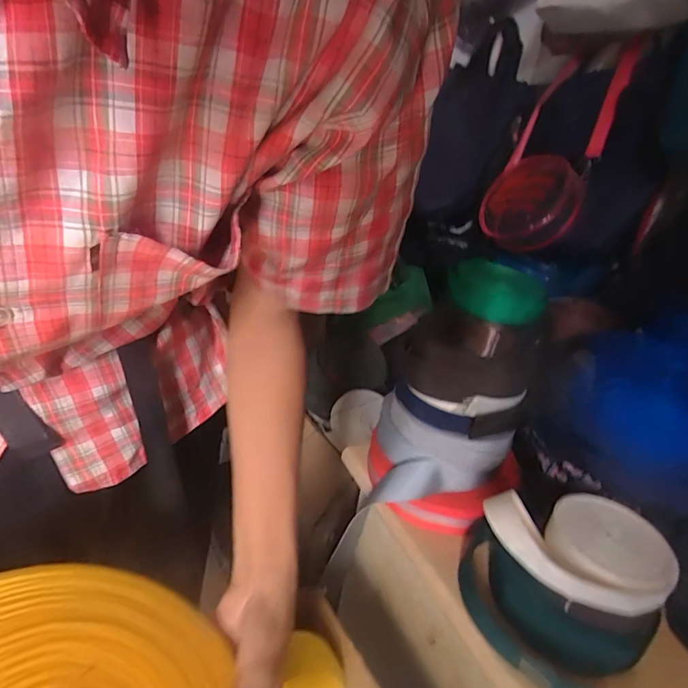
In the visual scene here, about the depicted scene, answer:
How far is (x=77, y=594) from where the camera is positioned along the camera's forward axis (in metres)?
0.279

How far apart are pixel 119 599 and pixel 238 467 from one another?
120 mm

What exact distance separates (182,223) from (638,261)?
2.806 ft

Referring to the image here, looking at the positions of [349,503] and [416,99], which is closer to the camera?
[416,99]

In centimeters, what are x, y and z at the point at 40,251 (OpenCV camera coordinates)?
(-13.2, -4.0, 18.9)

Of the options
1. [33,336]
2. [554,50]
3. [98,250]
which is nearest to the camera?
[98,250]

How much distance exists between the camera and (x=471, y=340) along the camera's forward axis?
42.0 centimetres

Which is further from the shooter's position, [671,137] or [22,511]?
[671,137]

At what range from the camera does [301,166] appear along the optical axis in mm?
222

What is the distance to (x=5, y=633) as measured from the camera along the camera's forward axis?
24.3 centimetres

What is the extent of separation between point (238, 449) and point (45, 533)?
0.193 metres

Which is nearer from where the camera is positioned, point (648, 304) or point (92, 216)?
point (92, 216)

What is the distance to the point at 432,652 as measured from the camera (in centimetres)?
45.9

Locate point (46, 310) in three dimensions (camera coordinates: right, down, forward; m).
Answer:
(-0.147, -0.017, 0.215)

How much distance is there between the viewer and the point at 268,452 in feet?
1.202

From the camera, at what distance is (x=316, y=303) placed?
0.343 m

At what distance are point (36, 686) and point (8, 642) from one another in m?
0.031

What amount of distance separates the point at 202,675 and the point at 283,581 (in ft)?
0.243

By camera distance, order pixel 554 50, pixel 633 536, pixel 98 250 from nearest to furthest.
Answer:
pixel 98 250 → pixel 633 536 → pixel 554 50

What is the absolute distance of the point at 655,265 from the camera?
75.7 centimetres

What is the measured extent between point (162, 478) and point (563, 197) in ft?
2.757

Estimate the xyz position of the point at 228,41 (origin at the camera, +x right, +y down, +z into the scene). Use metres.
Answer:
(-0.047, -0.124, 0.178)

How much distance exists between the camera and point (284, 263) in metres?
0.293
